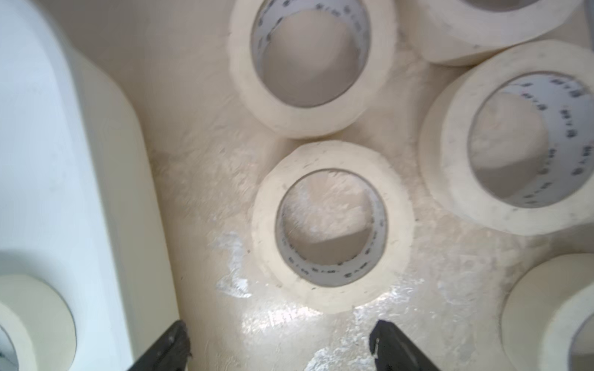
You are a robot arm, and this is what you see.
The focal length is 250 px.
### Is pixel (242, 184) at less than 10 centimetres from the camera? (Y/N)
N.

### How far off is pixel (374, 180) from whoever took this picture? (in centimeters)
17.7 centimetres.

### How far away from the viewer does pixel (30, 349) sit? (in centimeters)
19.7 centimetres.

